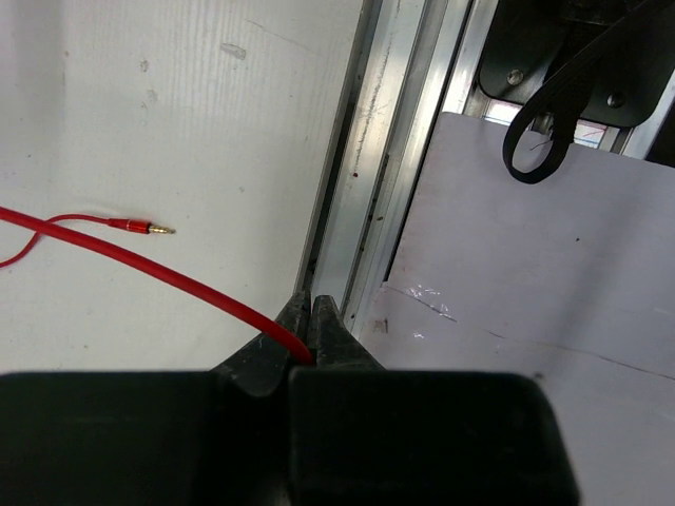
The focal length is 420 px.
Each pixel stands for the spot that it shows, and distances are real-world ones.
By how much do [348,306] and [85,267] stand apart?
0.561 feet

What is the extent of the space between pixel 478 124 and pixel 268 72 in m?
0.102

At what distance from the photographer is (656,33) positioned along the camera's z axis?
0.156 meters

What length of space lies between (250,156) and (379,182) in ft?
0.223

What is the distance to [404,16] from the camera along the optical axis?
18.4 centimetres

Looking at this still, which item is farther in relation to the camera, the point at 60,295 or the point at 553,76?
the point at 60,295

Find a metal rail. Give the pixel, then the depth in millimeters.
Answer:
(372, 178), 208 millimeters

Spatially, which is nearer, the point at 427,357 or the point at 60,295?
the point at 427,357

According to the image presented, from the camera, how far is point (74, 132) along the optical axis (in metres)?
0.236

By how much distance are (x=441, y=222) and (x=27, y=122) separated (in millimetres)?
244

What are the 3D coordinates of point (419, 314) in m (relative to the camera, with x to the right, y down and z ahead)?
(0.047, 0.030, 0.217)

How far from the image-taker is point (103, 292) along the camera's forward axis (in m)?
0.266

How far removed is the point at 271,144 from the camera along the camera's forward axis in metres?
0.211

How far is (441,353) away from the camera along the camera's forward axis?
220 mm

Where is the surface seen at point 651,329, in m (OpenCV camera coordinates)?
(0.151, 0.034, 0.193)

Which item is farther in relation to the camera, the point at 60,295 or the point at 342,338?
the point at 60,295

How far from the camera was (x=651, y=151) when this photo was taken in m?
0.174

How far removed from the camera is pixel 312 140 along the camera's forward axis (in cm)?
20.5
